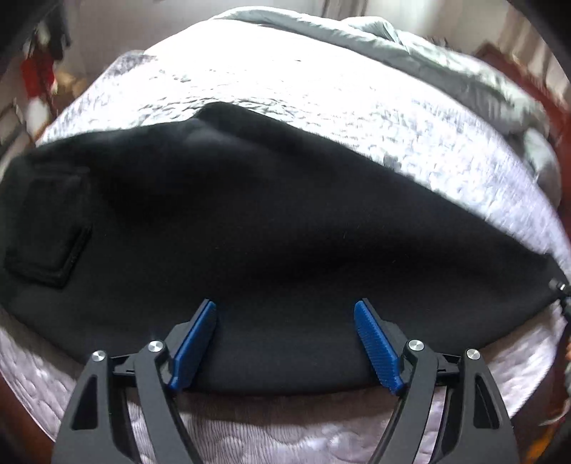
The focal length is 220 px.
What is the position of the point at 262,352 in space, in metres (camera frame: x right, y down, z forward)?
(-0.012, 0.059, 0.105)

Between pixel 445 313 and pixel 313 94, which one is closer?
pixel 445 313

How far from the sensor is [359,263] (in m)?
0.142

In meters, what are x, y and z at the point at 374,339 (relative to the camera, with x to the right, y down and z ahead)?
(0.040, 0.044, 0.085)

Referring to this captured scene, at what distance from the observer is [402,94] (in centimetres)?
38.2

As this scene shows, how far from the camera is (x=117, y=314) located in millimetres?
104

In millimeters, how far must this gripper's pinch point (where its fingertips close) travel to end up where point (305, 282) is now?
16

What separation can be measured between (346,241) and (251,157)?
0.095 m

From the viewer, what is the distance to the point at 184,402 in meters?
0.094

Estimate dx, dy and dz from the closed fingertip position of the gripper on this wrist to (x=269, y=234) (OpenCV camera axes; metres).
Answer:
(-0.010, -0.040, 0.007)

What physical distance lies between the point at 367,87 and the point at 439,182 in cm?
28.4

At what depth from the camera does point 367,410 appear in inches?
4.07

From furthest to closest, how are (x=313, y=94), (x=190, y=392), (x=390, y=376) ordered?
(x=313, y=94) > (x=190, y=392) > (x=390, y=376)

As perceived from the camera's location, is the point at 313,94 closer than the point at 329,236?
No

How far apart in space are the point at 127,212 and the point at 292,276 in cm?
13.1

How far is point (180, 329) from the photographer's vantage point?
84 mm

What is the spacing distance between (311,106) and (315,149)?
0.147m

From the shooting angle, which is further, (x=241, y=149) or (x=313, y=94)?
(x=313, y=94)

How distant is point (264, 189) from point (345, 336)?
110 millimetres

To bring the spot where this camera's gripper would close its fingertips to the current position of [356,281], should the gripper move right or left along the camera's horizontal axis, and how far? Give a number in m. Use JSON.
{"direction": "right", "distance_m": 0.047}

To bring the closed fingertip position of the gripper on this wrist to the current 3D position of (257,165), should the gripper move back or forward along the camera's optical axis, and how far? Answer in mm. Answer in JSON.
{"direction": "forward", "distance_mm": 26}

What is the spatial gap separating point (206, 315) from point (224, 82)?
1.150ft

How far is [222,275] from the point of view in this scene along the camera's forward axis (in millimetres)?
127

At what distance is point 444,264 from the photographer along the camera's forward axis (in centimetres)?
14.9

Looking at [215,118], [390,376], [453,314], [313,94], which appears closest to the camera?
[390,376]

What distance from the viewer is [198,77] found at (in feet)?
0.936

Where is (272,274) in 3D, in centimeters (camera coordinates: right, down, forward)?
(-0.8, 2.0, 13.2)
